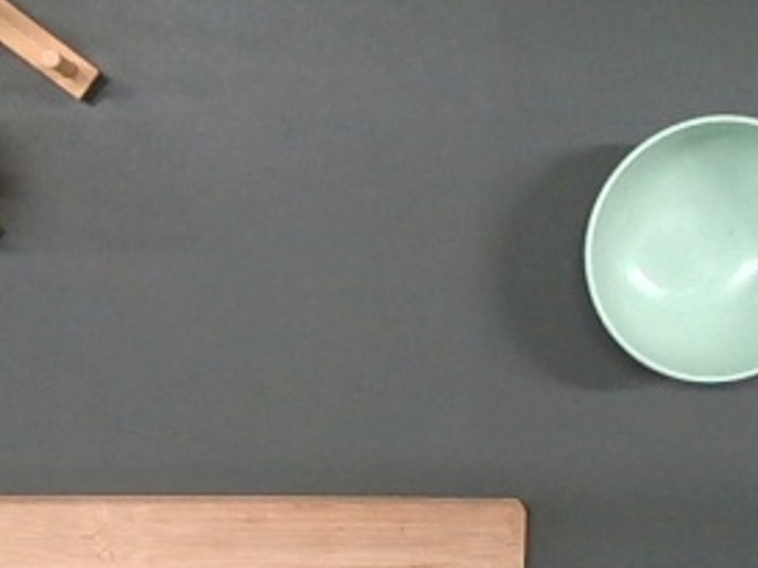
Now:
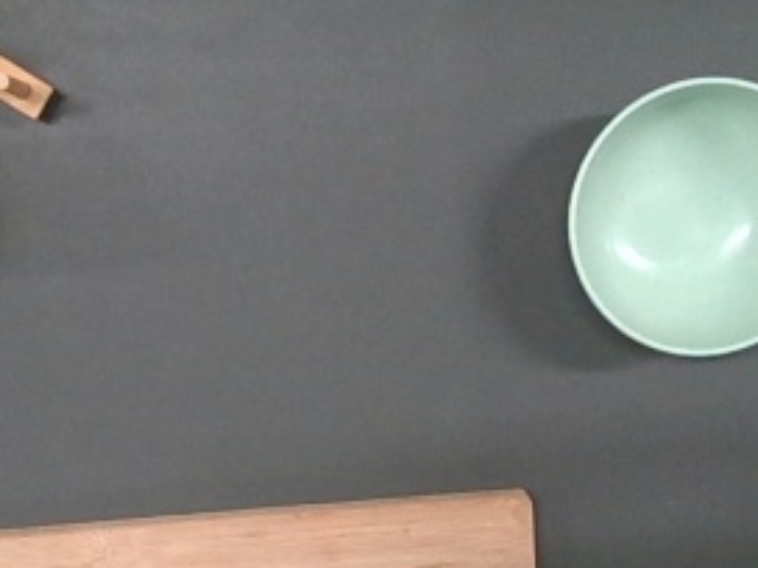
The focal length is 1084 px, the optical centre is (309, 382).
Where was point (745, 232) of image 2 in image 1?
[753, 267]
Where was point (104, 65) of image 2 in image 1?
[149, 53]
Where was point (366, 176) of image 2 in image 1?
[393, 182]
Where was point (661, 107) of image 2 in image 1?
[682, 140]
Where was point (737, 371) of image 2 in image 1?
[736, 400]
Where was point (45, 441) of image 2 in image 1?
[59, 412]
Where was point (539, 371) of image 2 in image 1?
[543, 385]
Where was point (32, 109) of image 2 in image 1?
[76, 89]
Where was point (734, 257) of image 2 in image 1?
[740, 291]
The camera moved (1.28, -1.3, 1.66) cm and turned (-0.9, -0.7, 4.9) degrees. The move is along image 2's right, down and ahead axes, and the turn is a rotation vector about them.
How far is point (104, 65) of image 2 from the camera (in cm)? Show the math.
Match in image 1: (149, 53)
Lens distortion: small
Without the rotation = (149, 53) rotated by (0.9, 0.7, -4.9) degrees = (133, 49)
Shift in x = 133 − 104 = 29 px
Pixels from centre = 133 − 309 = -176 px
Depth = (focal length × move right − pixels from centre × move ahead) / shift = (1084 × 1.28 − (-176) × 1.66) / 29 = (1387.52 − (-292.16)) / 29 = 1679.68 / 29 = 57.9 cm
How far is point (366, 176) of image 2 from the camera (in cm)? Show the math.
Match in image 1: (393, 182)
Lens distortion: small
Without the rotation = (393, 182) rotated by (0.9, 0.7, -4.9) degrees = (388, 157)
Shift in x = 388 − 366 = 22 px
Pixels from centre = 388 − 309 = 79 px
Depth = (focal length × move right − pixels from centre × move ahead) / shift = (1084 × 1.28 − 79 × 1.66) / 22 = (1387.52 − 131.14) / 22 = 1256.38 / 22 = 57.1 cm
